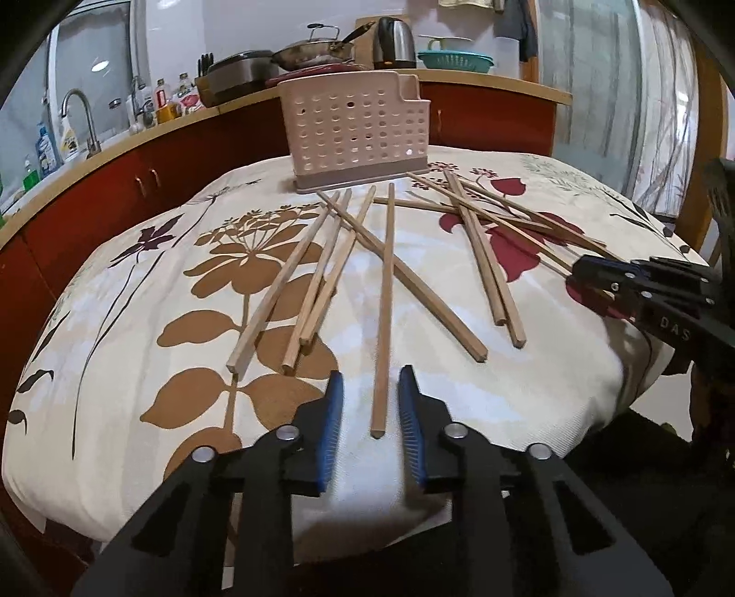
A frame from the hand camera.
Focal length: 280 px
[request] Which lies at the greater depth: point (559, 233) or point (489, 264)?
[reply] That's point (559, 233).
[request] How much distance lies between point (489, 264) and point (299, 503), point to point?
[reply] Around 18.3cm, point to point.
[request] Tell me the distance between point (246, 427) and point (565, 110).
[reply] I'd say 177.5cm.
[request] Find the depth of point (299, 503).
[reply] Approximately 9.0cm.
[request] What's the depth to point (159, 351)?
[reply] Maybe 15.1cm.
[request] Give the range difference of point (565, 110) relative to point (583, 193).
[reply] About 60.7cm further away.
[request] Tell me the distance from the viewpoint to point (246, 427).
[reply] Approximately 11.6cm.
[request] Kindly provide the distance between point (159, 351) and point (559, 233).
[reply] Best guess: 34.1cm.
